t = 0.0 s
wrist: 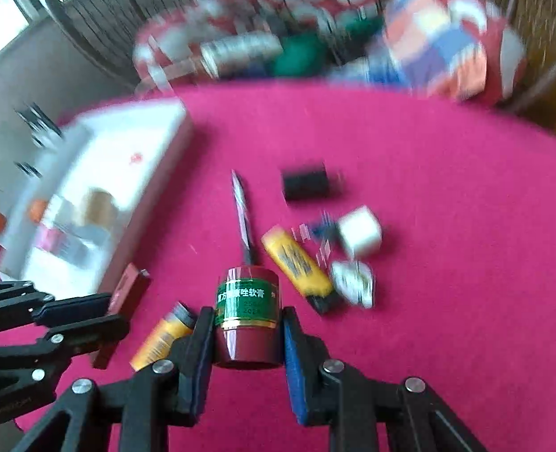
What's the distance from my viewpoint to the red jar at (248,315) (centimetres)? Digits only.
10.4
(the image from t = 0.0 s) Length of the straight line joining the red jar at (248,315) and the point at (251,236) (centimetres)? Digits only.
15.1
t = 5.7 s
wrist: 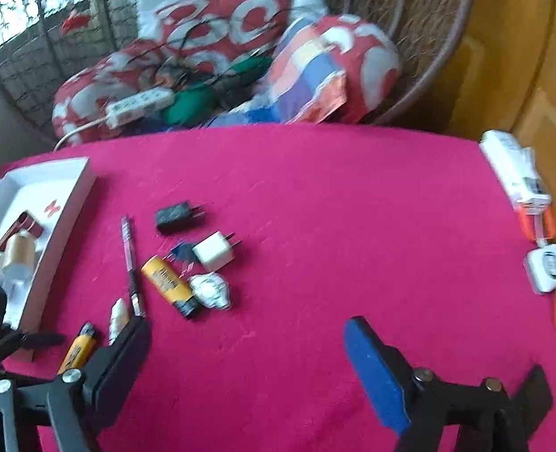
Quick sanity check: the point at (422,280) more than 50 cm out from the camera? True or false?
false
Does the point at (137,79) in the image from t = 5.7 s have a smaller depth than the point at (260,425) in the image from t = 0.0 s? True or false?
false
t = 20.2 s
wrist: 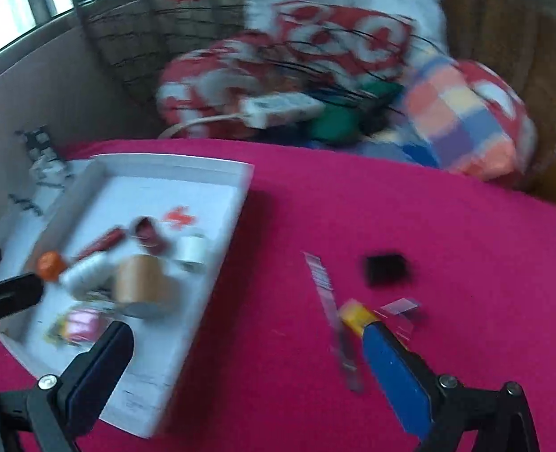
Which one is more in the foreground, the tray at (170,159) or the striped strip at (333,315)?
striped strip
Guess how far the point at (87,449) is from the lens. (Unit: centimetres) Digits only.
15.5
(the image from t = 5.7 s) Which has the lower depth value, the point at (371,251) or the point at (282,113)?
point at (371,251)
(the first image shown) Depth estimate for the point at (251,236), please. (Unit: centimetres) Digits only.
25.2
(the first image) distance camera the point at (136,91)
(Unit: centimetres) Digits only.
42.2
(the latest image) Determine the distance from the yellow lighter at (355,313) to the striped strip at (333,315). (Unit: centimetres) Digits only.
2.2
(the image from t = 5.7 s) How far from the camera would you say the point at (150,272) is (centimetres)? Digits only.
25.8
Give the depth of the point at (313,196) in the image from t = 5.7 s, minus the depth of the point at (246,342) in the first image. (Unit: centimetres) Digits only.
22.0
